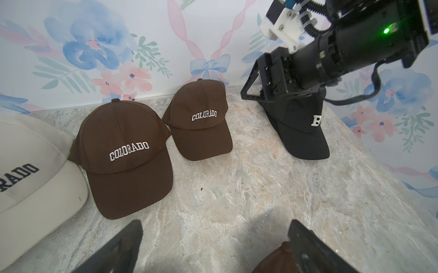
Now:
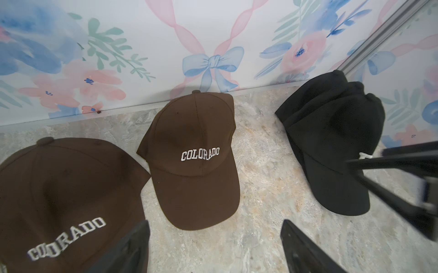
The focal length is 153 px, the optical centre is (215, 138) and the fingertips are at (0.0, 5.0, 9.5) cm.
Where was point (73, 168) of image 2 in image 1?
[133, 111]
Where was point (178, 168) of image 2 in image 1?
[190, 125]
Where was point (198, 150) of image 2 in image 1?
[203, 113]
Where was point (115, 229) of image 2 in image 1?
[154, 154]
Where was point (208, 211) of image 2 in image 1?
[211, 149]
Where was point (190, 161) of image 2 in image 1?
[198, 120]
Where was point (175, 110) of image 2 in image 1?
[187, 87]
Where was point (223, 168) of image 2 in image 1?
[220, 128]
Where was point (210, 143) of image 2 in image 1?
[210, 107]
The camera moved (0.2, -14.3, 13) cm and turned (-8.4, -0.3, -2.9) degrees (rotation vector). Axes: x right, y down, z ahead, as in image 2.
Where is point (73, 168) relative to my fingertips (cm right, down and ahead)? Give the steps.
Same point in image 1: (133, 111)
Lens distortion: small
With the camera's turn undone = (133, 111) rotated by (8.4, 0.3, 2.9) degrees = (133, 83)
Disparity in y = 83 - 168 = -85 px
Pixels from centre = 83 - 138 = -55 px
Depth = (focal length · move down - pixels from centre · move ahead) / disparity = (153 · (-14.3) - (-55) · 13) / (-85) = (-2187.9 - (-715)) / (-85) = -1472.9 / (-85) = 17.3 cm
Right of the camera ≈ -16.1 cm
Down from the camera ≈ 3.1 cm
Offset = (right, down, depth) - fingertips = (-16.1, 3.1, 17.3) - (0.0, 5.0, 9.5) = (-16.1, -1.9, 7.8) cm
If I closed now, would that point be between the fingertips? no
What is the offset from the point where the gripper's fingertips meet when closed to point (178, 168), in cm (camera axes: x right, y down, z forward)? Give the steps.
Same point in image 1: (190, 125)
Lens distortion: small
With the camera's turn undone = (190, 125) rotated by (8.4, 0.3, 2.9) degrees = (192, 101)
Disparity in y = 101 - 168 = -67 px
Pixels from centre = 101 - 138 = -37 px
Depth = (focal length · move down - pixels from centre · move ahead) / disparity = (153 · (-14.3) - (-37) · 13) / (-67) = (-2187.9 - (-481)) / (-67) = -1706.9 / (-67) = 25.5 cm
Right of the camera ≈ -6.3 cm
Down from the camera ≈ 4.7 cm
Offset = (right, down, depth) - fingertips = (-6.3, 4.7, 25.5) - (0.0, 5.0, 9.5) = (-6.3, -0.3, 16.0) cm
If I closed now, would that point be between the fingertips? no
